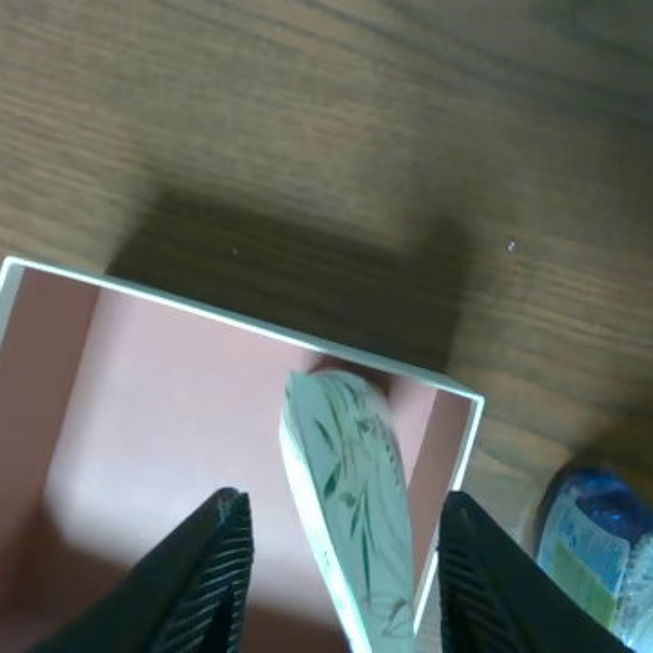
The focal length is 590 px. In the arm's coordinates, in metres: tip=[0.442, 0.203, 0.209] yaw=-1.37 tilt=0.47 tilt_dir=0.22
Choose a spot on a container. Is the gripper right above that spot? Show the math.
Container: at (646, 572)
Going straight down, the gripper lands at: (343, 405)
Error right in the image: about 0.111 m
Error up in the image: about -0.050 m
Image right, in the arm's axes = (cos(yaw), sin(yaw)) = (cos(-1.37), sin(-1.37)) = (0.199, -0.980)
Image up, in the arm's axes = (-sin(yaw), cos(yaw)) = (0.980, 0.199)
Move = error right * image right + error up * image up = 0.111 * (0.199, -0.980) + (-0.050) * (0.980, 0.199) = (-0.027, -0.119) m
New position = tip + move = (0.442, 0.203) + (-0.027, -0.119) = (0.415, 0.084) m
Distance to move = sqrt((-0.027)^2 + (-0.119)^2) = 0.122 m
Lined up (within 0.02 m)? 0.122 >= 0.02, so no
